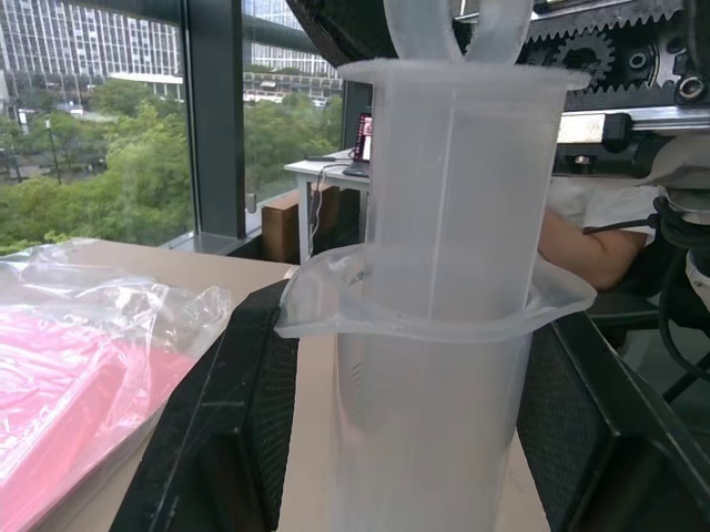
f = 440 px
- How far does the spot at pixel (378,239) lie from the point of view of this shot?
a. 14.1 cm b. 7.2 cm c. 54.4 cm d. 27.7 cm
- b.
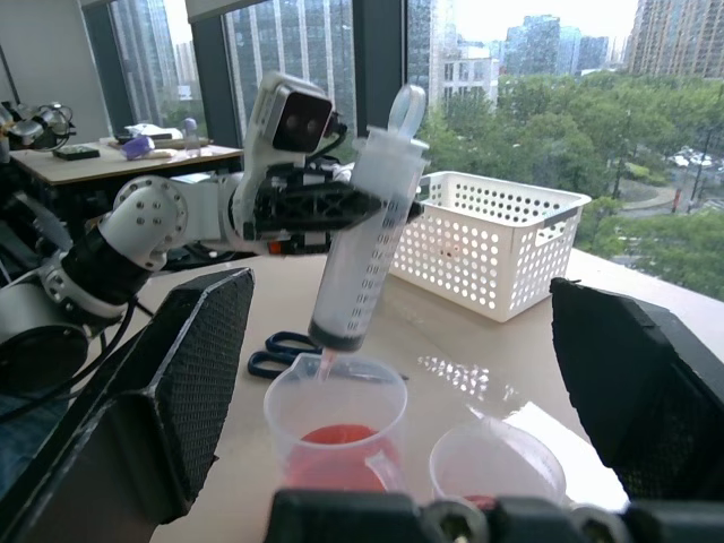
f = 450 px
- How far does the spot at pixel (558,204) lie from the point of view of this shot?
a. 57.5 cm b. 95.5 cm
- a.
